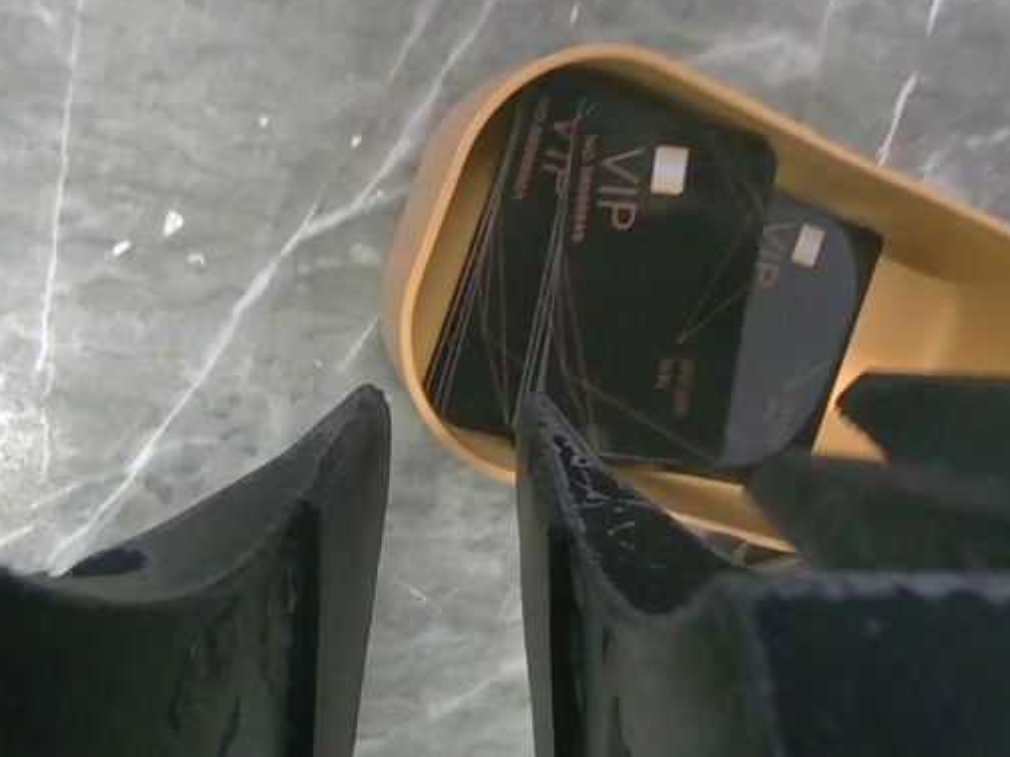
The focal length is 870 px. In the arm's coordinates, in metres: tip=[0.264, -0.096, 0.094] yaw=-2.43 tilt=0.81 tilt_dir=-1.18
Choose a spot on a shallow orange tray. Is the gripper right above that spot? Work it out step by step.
Shallow orange tray: pixel (966, 296)
Going straight down, the gripper lands at: (390, 349)
Offset right in the picture ≈ 0.186 m
Offset up in the picture ≈ 0.005 m
Picture right, in the arm's axes = (cos(yaw), sin(yaw)) = (cos(-2.43), sin(-2.43)) = (-0.757, -0.653)
Picture up, in the arm's axes = (-sin(yaw), cos(yaw)) = (0.653, -0.757)
Move = offset right × picture right + offset up × picture up = 0.186 × (-0.757, -0.653) + 0.005 × (0.653, -0.757) = (-0.138, -0.125) m
Target = tip + move = (0.264, -0.096) + (-0.138, -0.125) = (0.126, -0.221) m
Length of the move = √((-0.138)² + (-0.125)²) = 0.186 m
Lined up (within 0.02 m)? 0.186 ≥ 0.02, so no
